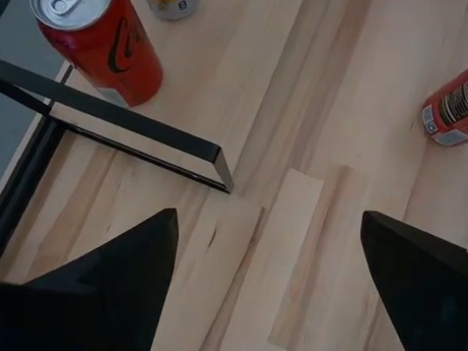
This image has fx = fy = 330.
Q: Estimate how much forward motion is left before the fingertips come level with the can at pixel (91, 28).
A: 136 millimeters
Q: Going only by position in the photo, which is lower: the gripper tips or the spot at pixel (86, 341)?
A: the spot at pixel (86, 341)
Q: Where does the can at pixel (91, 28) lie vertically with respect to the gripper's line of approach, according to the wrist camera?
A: 70 millimeters up
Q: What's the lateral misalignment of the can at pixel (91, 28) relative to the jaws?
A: 114 millimeters left
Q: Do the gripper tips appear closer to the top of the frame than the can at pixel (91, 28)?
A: no
